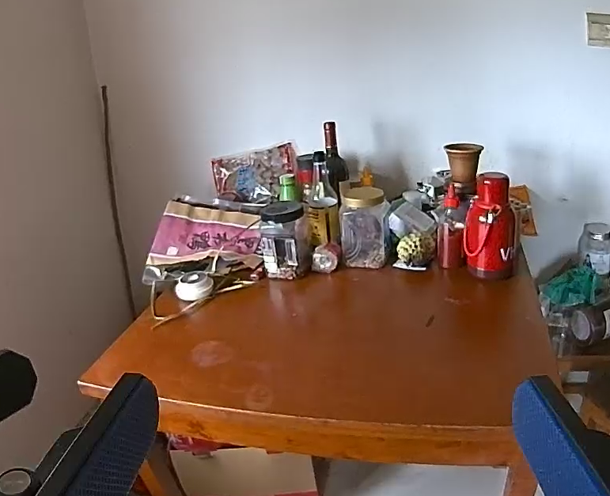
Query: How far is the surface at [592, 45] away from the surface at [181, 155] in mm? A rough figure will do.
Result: 1144
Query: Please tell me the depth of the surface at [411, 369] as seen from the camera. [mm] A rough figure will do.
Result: 691
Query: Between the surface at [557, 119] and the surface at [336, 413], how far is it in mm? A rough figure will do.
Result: 892
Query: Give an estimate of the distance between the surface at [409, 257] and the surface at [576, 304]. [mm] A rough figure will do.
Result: 444
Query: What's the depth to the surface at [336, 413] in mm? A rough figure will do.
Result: 625
